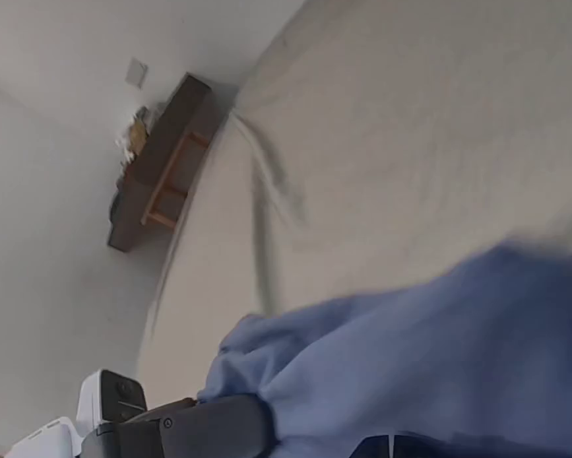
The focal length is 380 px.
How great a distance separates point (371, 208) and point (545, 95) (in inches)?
5.81

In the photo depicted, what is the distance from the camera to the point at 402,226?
0.23 meters

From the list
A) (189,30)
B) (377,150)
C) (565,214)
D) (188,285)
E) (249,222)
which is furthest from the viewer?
(189,30)

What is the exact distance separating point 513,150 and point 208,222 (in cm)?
67.1

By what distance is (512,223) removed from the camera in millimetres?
160

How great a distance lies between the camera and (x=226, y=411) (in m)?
0.19

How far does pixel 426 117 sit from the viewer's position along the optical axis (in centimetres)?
26.6

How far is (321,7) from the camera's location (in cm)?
94.6

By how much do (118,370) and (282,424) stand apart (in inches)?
88.07

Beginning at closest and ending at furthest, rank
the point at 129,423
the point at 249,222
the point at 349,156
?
the point at 129,423
the point at 349,156
the point at 249,222

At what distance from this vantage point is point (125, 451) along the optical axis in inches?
6.71

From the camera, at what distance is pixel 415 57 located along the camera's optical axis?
0.33 meters

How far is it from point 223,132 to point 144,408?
111.8 cm

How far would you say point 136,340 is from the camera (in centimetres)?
213.7

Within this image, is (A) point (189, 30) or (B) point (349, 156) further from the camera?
(A) point (189, 30)

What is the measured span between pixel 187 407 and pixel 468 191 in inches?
7.94

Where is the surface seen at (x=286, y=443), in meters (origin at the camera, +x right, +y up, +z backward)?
(-0.005, -0.105, -0.168)

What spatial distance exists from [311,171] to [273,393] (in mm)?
274

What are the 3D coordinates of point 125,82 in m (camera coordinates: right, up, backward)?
(-0.901, 0.786, -1.874)

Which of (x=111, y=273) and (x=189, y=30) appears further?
(x=111, y=273)

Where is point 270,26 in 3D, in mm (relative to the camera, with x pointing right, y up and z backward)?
(-109, 830, -1440)

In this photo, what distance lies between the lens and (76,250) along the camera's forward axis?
2131mm

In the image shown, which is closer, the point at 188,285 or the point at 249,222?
the point at 249,222
